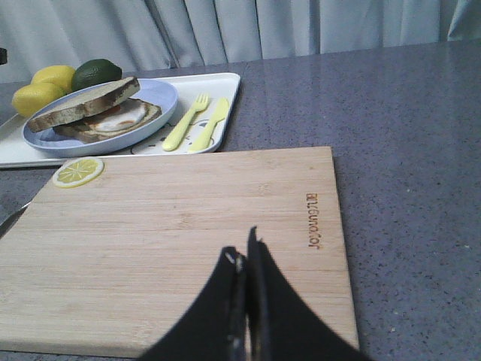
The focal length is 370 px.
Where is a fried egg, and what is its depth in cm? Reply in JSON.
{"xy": [125, 114], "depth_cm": 51.2}
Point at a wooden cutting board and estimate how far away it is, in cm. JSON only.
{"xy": [109, 257], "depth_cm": 32.7}
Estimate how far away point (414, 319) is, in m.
0.26
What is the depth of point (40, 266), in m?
0.33
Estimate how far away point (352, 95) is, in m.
0.56
